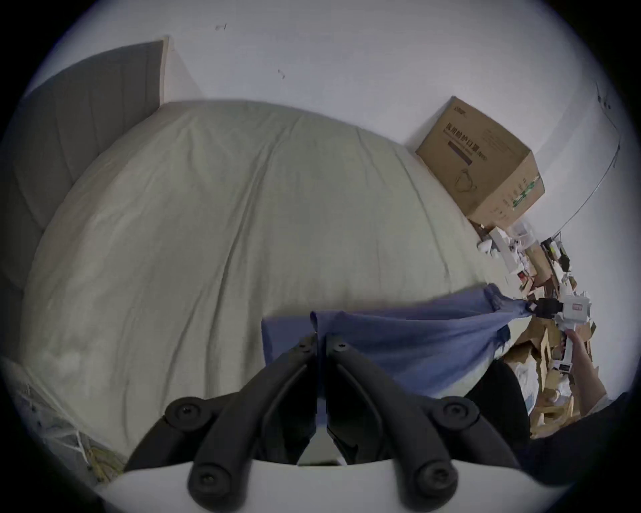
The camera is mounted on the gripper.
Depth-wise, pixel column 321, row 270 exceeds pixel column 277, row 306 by 53 millimeters.
